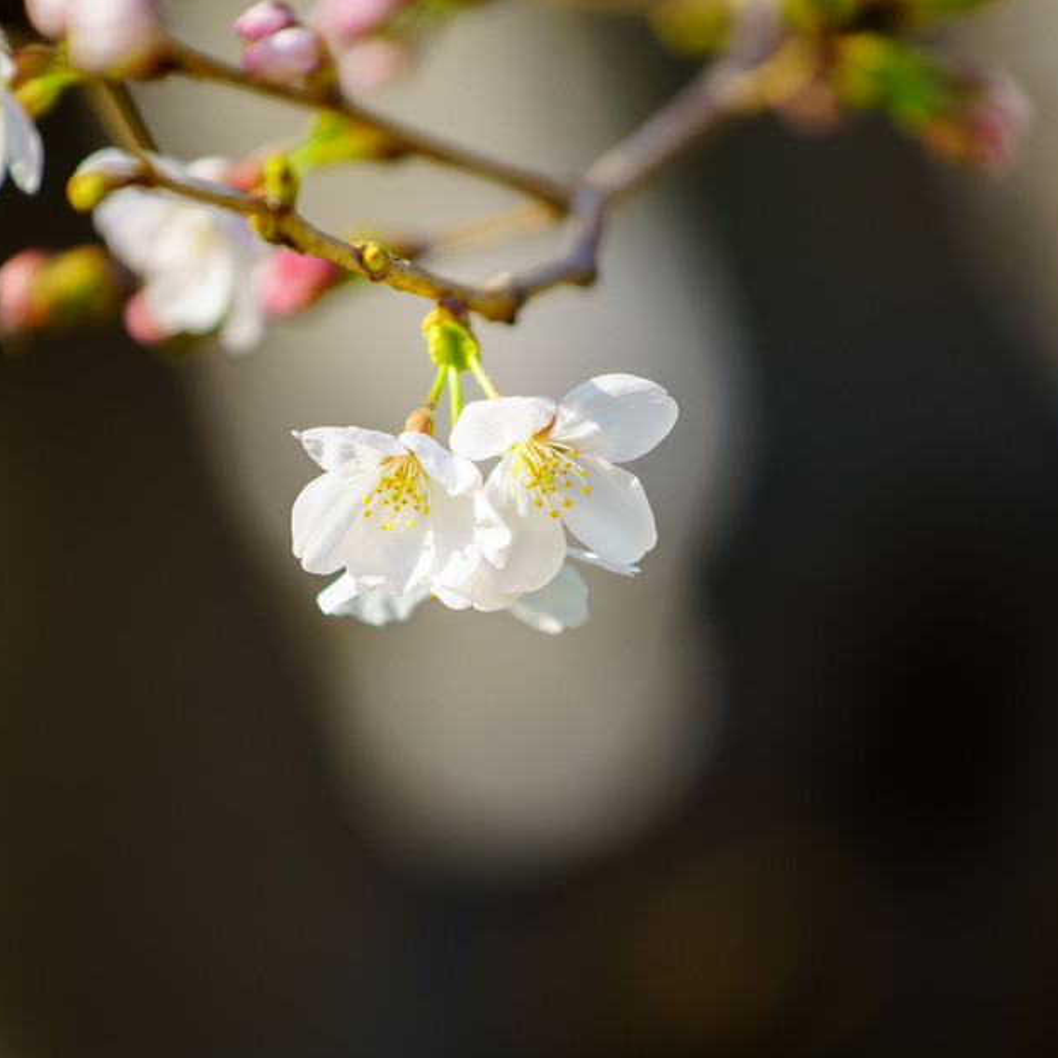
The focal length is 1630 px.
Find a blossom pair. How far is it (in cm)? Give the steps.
Location: (477, 517)
Endpoints: (293, 551), (676, 420)
Size in the image = sqrt((676 - 293)^2 + (551 - 420)^2) = 405 px
True size ≈ 5.4 cm
Distance from the camera = focal length * true size / size in the image = 1630 * 5.4 / 405 = 21.7 cm
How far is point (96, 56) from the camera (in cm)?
22.1
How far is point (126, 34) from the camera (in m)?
0.222
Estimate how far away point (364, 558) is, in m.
0.217
